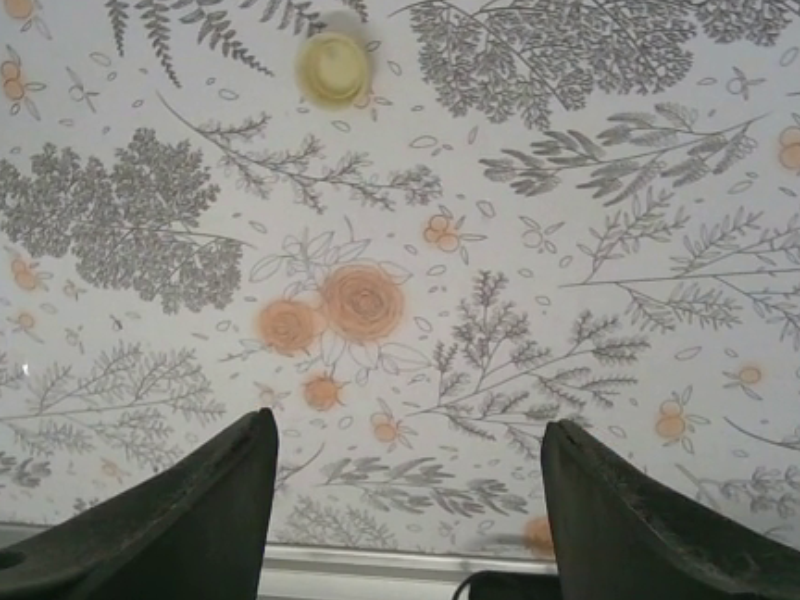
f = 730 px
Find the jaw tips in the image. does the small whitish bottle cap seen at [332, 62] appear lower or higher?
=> Higher.
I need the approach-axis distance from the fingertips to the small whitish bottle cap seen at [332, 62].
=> Approximately 8in.
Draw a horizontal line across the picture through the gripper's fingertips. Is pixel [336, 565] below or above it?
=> Below.
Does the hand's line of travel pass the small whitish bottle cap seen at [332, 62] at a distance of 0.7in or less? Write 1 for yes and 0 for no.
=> 0
